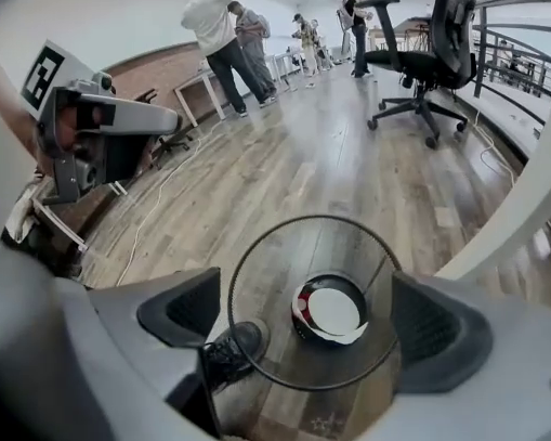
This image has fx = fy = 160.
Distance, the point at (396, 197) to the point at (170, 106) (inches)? roughly 117.4 inches
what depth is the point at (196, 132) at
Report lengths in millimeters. Roughly 2081 millimeters.
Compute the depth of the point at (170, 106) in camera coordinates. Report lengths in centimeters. Close to 193.7 centimeters.
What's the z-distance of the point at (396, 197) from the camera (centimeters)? I'd say 50.2 centimeters.
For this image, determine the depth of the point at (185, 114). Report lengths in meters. Somewhere near 2.182 meters.
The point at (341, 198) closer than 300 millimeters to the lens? no
